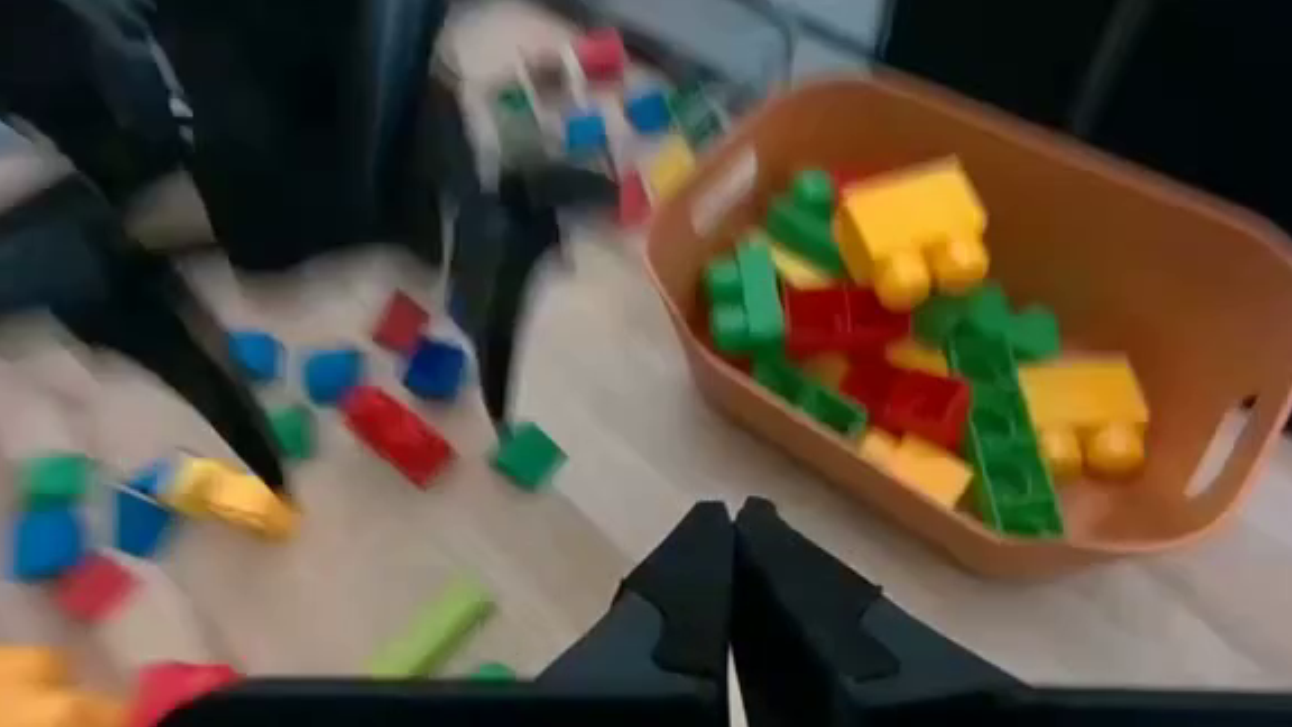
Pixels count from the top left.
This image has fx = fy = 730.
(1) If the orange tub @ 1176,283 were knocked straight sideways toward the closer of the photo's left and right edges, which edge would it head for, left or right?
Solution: Right
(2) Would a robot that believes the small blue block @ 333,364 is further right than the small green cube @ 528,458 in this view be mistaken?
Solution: Yes
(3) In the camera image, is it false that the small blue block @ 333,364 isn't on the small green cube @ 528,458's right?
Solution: No
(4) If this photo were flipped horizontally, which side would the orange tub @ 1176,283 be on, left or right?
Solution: Left
